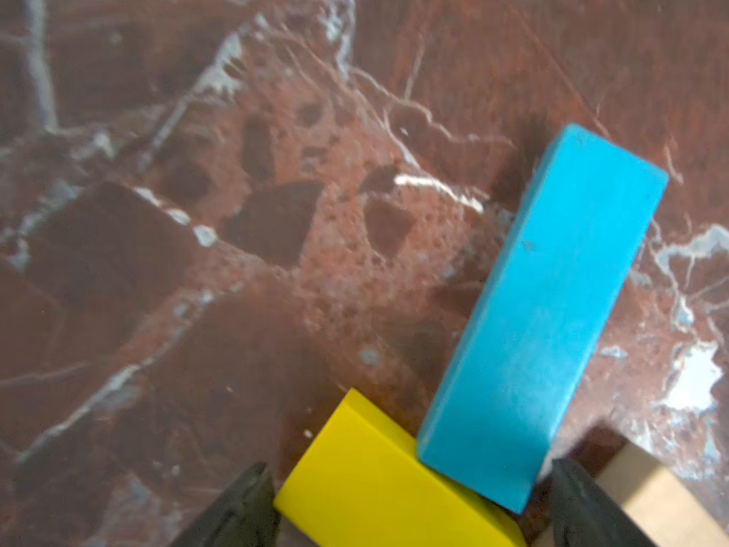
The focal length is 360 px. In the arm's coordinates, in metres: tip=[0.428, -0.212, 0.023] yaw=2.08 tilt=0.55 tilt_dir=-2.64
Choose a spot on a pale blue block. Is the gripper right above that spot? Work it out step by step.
Pale blue block: at (501, 402)
Going straight down, the gripper lands at: (410, 479)
Offset right in the picture ≈ 0.023 m
Offset up in the picture ≈ 0.019 m
Picture right, in the arm's axes = (cos(yaw), sin(yaw)) = (cos(2.08), sin(2.08)) = (-0.487, 0.873)
Picture up, in the arm's axes = (-sin(yaw), cos(yaw)) = (-0.873, -0.487)
Move = offset right × picture right + offset up × picture up = 0.023 × (-0.487, 0.873) + 0.019 × (-0.873, -0.487) = (-0.028, 0.011) m
Target = tip + move = (0.428, -0.212) + (-0.028, 0.011) = (0.400, -0.201) m
Distance to move = √((-0.028)² + 0.011²) = 0.030 m
Lined up (within 0.02 m)? 0.030 ≥ 0.02, so no
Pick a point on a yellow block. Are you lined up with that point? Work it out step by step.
Yellow block: at (411, 531)
Going straight down, the gripper lands at: (410, 479)
Offset right in the picture ≈ 0.000 m
Offset up in the picture ≈ -0.010 m
Picture right, in the arm's axes = (cos(yaw), sin(yaw)) = (cos(2.08), sin(2.08)) = (-0.487, 0.873)
Picture up, in the arm's axes = (-sin(yaw), cos(yaw)) = (-0.873, -0.487)
Move = offset right × picture right + offset up × picture up = 0.000 × (-0.487, 0.873) + (-0.010) × (-0.873, -0.487) = (0.009, 0.005) m
Target = tip + move = (0.428, -0.212) + (0.009, 0.005) = (0.437, -0.207) m
Distance to move = √(0.009² + 0.005²) = 0.010 m
Lined up (within 0.02 m)? 0.010 < 0.02, so yes
